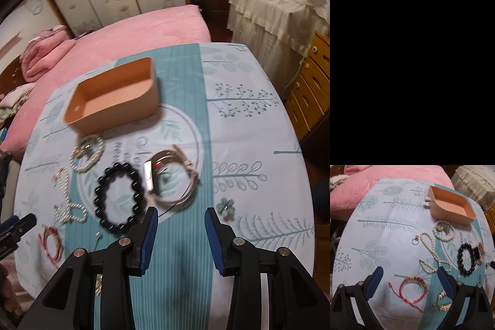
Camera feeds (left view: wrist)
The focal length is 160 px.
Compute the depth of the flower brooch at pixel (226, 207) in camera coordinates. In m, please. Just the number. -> 0.157
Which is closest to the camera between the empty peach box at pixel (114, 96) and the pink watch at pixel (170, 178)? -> pink watch
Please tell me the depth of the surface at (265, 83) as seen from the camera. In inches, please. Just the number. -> 8.8
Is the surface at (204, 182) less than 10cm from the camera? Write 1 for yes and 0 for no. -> 0
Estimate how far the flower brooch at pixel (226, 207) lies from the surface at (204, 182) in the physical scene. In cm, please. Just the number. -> 4.2
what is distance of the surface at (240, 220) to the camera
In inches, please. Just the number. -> 6.2
